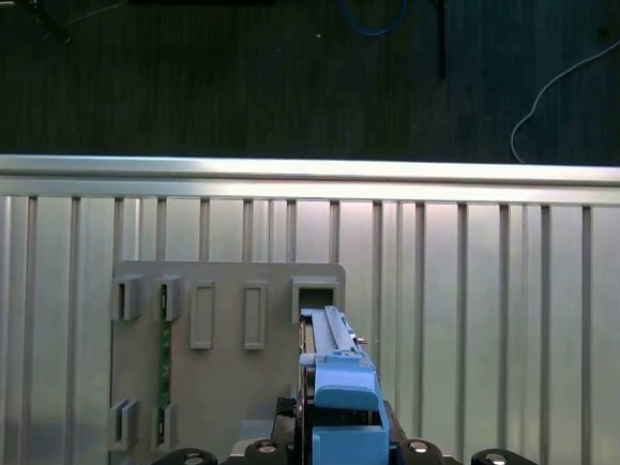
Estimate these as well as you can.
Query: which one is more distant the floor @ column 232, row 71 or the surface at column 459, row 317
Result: The more distant is the floor @ column 232, row 71.
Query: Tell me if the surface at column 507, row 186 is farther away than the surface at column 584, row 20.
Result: No
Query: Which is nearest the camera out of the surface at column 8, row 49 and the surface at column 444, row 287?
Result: Going with the surface at column 444, row 287.
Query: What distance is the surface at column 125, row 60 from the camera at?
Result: Its depth is about 4.0 feet.
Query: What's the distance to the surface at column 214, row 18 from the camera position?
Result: Roughly 4.0 feet from the viewpoint.
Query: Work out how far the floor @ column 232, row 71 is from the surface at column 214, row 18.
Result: Best guess: 0.5 feet.
